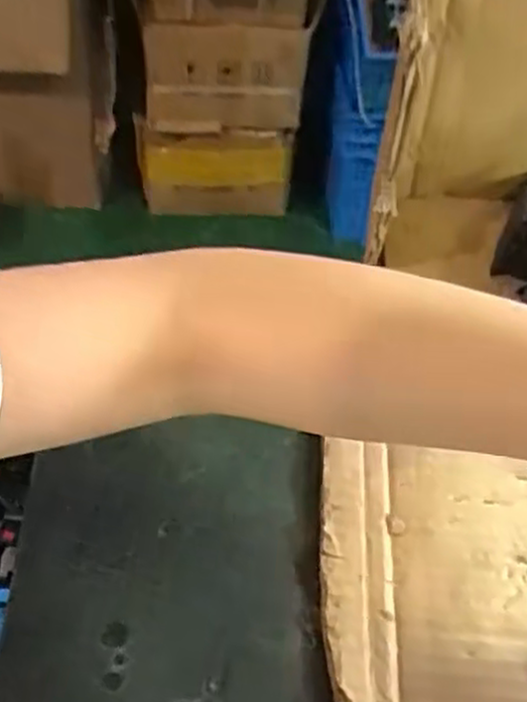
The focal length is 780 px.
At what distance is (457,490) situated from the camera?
372mm

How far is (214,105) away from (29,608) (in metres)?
1.290

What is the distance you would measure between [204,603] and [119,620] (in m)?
0.037

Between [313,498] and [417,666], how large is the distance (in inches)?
3.51

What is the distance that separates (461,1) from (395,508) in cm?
29.0

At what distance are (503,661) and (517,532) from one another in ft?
0.213

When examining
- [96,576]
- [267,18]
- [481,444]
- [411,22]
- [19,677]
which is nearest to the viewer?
[481,444]

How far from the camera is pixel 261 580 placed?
33.6 cm

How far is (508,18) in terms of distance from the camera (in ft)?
1.582

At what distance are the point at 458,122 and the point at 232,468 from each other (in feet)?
1.055

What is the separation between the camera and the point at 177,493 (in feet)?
1.165

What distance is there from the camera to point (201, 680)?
30.3cm

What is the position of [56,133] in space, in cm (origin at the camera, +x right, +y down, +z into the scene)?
(-35.8, -36.8, 137.7)

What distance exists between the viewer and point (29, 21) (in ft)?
4.178

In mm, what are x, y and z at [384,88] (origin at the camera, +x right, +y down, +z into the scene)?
(190, -411, 1314)

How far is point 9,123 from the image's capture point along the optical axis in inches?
54.12

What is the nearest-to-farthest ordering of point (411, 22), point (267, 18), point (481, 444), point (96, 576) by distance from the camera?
point (481, 444) < point (96, 576) < point (411, 22) < point (267, 18)

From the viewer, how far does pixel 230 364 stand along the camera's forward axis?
0.261 meters

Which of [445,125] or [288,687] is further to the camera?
[445,125]

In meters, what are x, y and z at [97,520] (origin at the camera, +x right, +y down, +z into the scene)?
(-0.074, 0.076, 0.340)

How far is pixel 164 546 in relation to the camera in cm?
34.0

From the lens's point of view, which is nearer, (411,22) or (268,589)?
(268,589)

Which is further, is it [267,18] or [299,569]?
[267,18]
